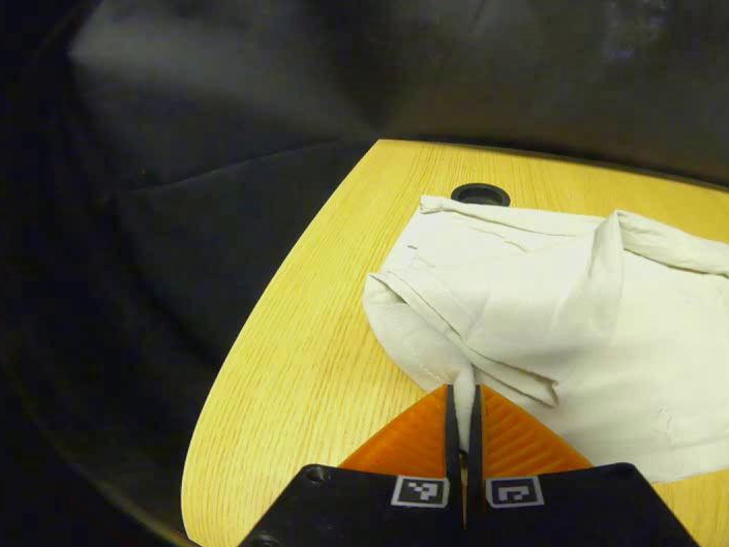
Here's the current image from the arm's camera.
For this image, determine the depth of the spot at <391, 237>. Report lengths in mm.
It's roughly 285 millimetres from the lens.
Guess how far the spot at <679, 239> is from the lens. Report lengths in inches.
Approximately 7.6 inches.
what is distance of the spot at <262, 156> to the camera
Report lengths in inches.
16.4 inches from the camera.
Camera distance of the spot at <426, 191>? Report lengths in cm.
It's roughly 33.1 centimetres from the lens.
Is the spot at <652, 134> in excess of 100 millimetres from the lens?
Yes.
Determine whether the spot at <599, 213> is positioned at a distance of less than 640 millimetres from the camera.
Yes.
